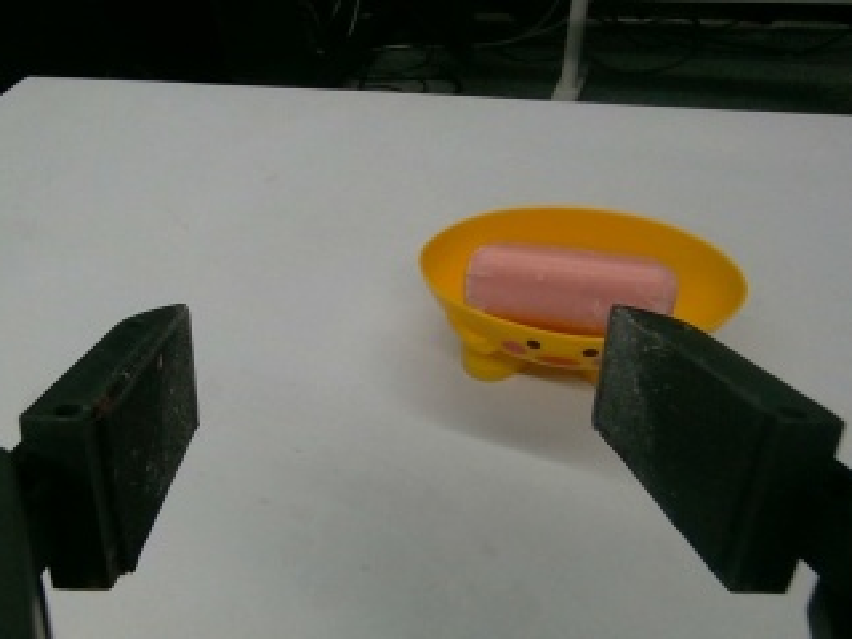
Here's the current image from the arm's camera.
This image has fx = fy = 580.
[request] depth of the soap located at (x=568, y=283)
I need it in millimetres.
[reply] About 216 millimetres.
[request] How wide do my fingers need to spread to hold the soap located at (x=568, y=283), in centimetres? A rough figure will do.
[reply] About 3 centimetres.
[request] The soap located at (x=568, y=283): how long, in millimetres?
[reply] About 74 millimetres.
